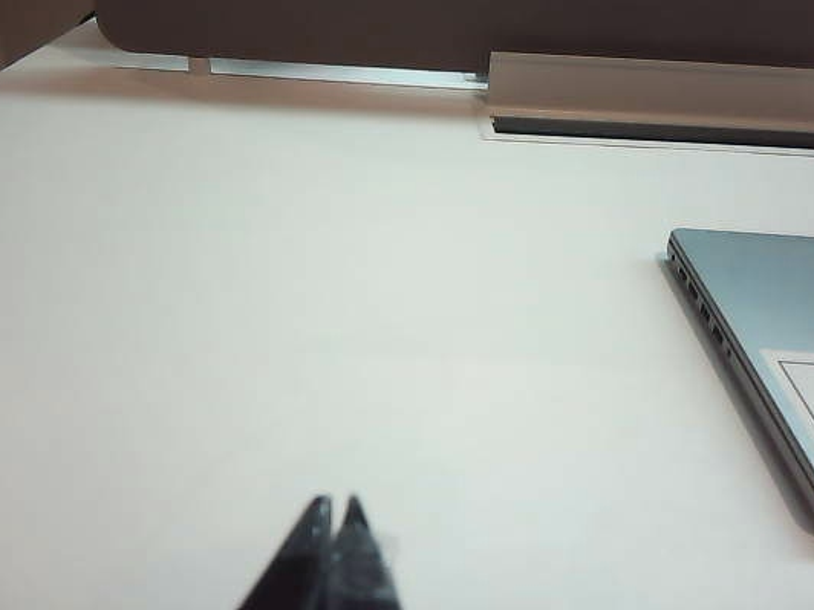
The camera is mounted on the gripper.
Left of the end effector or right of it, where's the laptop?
Right.

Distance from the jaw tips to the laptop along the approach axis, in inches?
About 10.4 inches.

